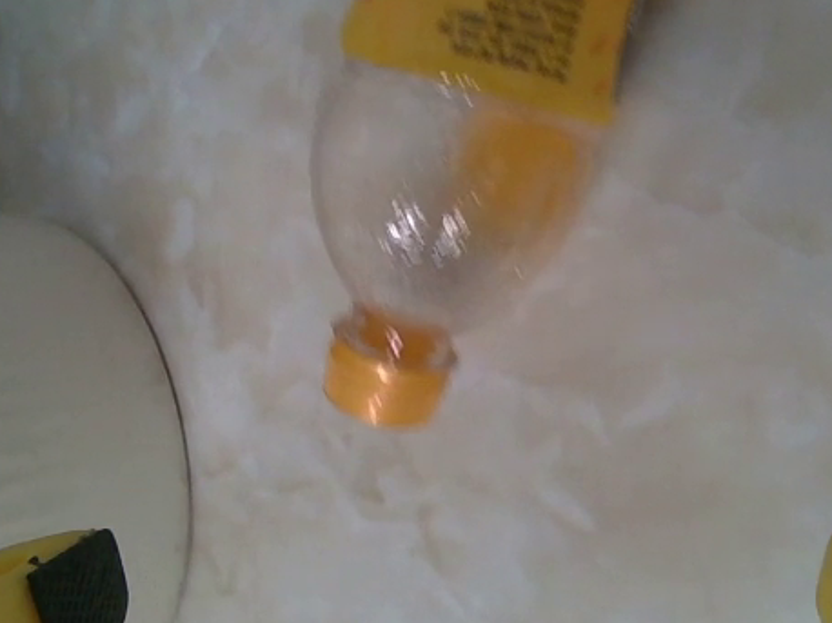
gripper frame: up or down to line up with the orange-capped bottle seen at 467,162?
Up
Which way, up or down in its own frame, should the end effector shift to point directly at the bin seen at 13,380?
Down
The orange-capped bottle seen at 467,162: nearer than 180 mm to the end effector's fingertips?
Yes
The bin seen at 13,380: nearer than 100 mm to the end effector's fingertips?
No
